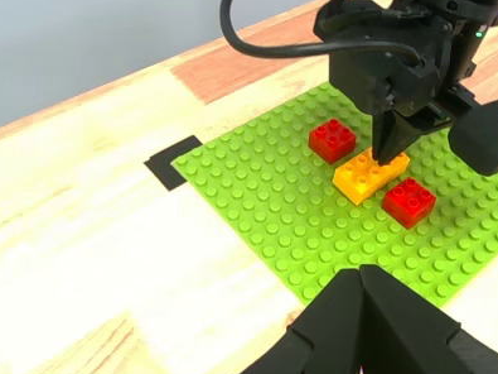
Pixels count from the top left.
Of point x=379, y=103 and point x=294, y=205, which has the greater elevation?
point x=379, y=103
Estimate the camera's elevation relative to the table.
13.0 inches
